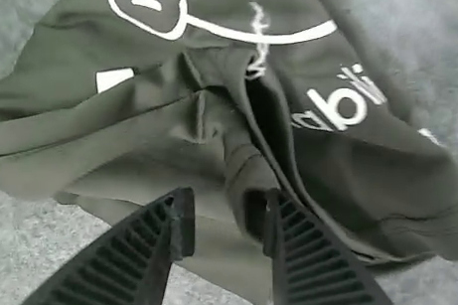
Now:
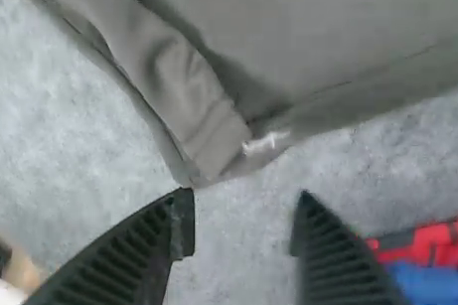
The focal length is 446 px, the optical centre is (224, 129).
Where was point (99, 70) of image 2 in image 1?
hidden
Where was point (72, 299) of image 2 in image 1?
on the gripper
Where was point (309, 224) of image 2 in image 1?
on the gripper
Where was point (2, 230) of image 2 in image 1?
out of view
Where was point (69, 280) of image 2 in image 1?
on the gripper
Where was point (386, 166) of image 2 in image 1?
out of view
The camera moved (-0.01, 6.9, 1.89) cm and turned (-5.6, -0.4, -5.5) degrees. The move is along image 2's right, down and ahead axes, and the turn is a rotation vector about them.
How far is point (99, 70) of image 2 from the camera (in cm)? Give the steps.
Match in image 1: hidden, so can't triangulate
Depth ≈ 20.8 cm
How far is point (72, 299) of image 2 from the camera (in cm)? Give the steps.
Match in image 1: it moves with the camera, so can't triangulate
Depth ≈ 8.6 cm
